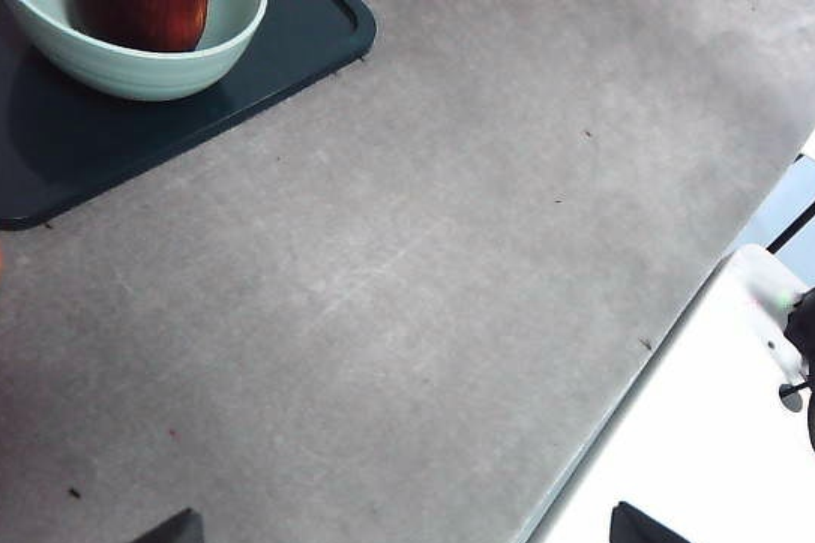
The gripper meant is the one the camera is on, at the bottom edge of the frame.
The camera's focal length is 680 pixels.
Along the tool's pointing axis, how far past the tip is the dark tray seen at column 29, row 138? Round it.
Around 22 centimeters to go.
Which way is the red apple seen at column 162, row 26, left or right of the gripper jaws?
Left, as far as I can tell.
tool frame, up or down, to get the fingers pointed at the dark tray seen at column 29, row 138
Go up.
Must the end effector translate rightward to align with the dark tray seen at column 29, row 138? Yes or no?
no
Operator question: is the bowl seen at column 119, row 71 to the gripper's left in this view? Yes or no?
yes
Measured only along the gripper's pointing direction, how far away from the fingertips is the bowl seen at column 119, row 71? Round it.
Still 21 centimeters.
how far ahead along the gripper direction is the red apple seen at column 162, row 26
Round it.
Approx. 25 centimeters.
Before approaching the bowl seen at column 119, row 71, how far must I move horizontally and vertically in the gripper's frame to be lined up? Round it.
You'd move 13 centimeters to the left and 8 centimeters up.
